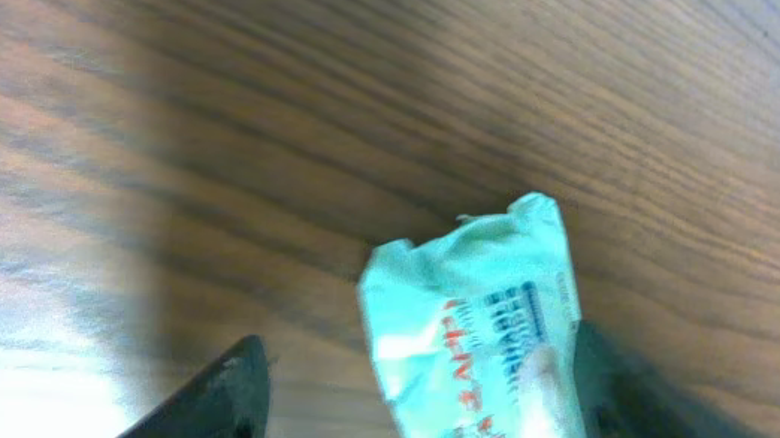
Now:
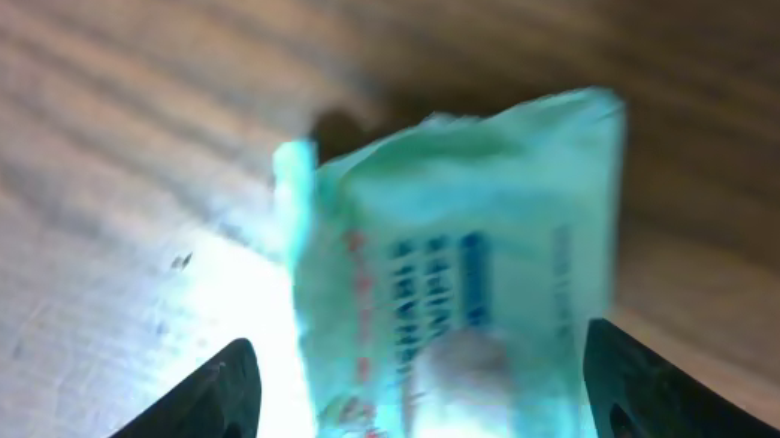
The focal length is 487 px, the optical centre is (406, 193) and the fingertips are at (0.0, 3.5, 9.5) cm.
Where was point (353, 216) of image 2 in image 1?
[454, 283]
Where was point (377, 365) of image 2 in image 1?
[487, 387]
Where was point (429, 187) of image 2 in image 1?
[490, 258]
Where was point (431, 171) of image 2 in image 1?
[484, 248]
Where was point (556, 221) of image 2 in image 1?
[556, 270]
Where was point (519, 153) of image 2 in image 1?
[519, 233]
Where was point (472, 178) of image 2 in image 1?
[508, 250]
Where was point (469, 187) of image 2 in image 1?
[510, 255]
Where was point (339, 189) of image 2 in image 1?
[441, 264]
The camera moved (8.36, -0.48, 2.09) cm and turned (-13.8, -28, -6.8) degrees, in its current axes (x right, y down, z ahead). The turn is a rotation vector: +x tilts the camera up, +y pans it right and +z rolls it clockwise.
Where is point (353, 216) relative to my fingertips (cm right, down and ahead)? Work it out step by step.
Same point in image 1: (454, 283)
Lens distortion: small
Without the rotation = (454, 283) rotated by (13.8, 28, 6.8) degrees = (720, 190)
Shift in x = 720 - 353 = 367 px
Pixels from centre = 720 - 406 = 314 px
Depth = (focal length * move right - pixels from centre * move ahead) / shift = (487 * 8.36 - 314 * 2.09) / 367 = (4071.32 - 656.26) / 367 = 3415.06 / 367 = 9.3 cm
Right of the camera = (x - centre x) * depth / focal length = (353 - 406) * 9.3 / 487 = -1.0 cm
Down from the camera = (y - centre y) * depth / focal length = (216 - 193) * 9.3 / 487 = 0.4 cm
From the fingertips = (right, down, depth) - fingertips = (-1.0, 0.4, 9.3) - (0.0, 3.5, 9.5) = (-1.0, -3.1, -0.2) cm
Would the fingertips close on that exact spot? no
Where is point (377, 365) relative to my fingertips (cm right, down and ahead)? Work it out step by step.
Same point in image 1: (487, 387)
Lens distortion: small
Without the rotation = (487, 387) rotated by (13.8, 28, 6.8) degrees = (738, 310)
Shift in x = 738 - 377 = 361 px
Pixels from centre = 738 - 406 = 332 px
Depth = (focal length * move right - pixels from centre * move ahead) / shift = (487 * 8.36 - 332 * 2.09) / 361 = (4071.32 - 693.88) / 361 = 3377.44 / 361 = 9.4 cm
Right of the camera = (x - centre x) * depth / focal length = (377 - 406) * 9.4 / 487 = -0.6 cm
Down from the camera = (y - centre y) * depth / focal length = (365 - 193) * 9.4 / 487 = 3.3 cm
From the fingertips = (right, down, depth) - fingertips = (-0.6, 3.3, 9.4) - (0.0, 3.5, 9.5) = (-0.6, -0.2, -0.1) cm
Would the fingertips close on that exact spot? yes
